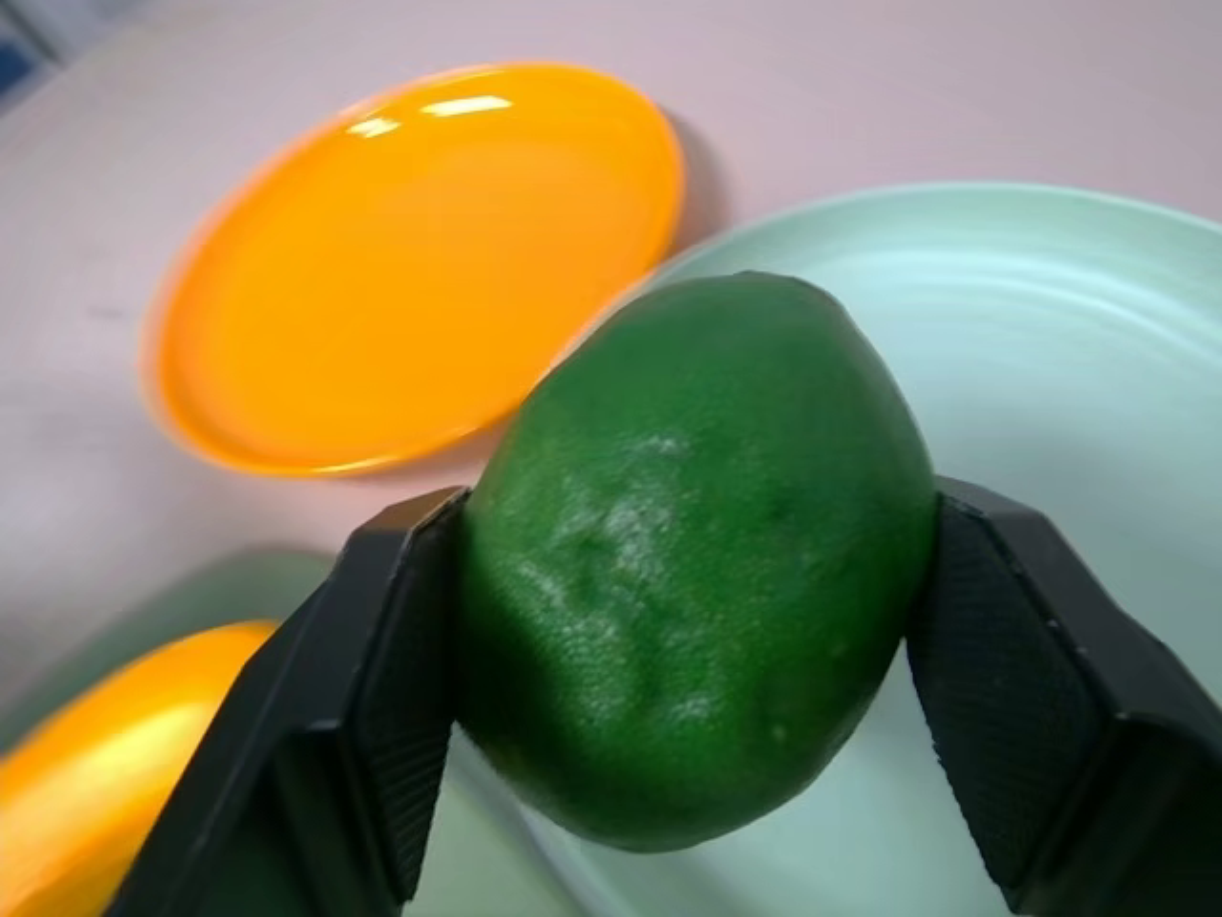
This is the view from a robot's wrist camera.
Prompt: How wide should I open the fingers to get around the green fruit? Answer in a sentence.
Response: The span of the green fruit from edge to edge is 4.8 centimetres.

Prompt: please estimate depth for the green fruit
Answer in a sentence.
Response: Relative to the camera, the green fruit sits at a depth of 7.3 centimetres.

